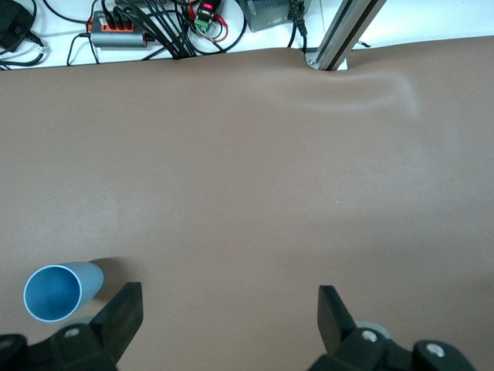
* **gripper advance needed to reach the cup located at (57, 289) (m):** 0.30
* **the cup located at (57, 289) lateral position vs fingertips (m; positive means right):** -0.30
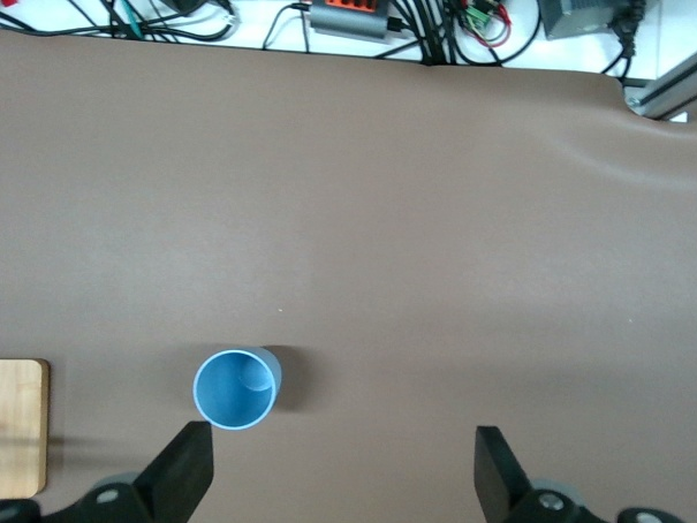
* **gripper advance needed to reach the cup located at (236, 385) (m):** 0.35
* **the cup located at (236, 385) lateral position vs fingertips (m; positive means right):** -0.15
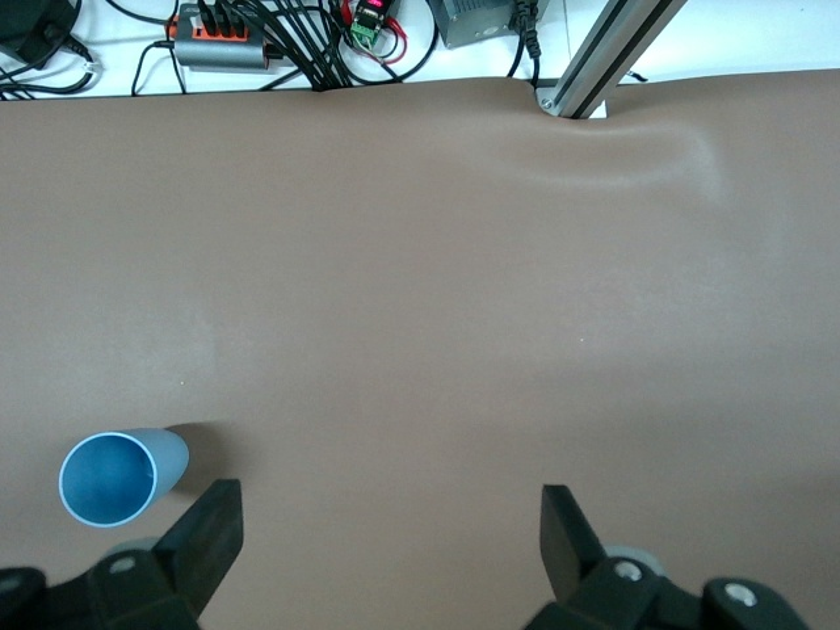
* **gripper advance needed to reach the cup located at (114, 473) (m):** 0.31
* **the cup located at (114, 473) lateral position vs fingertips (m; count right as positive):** -0.29
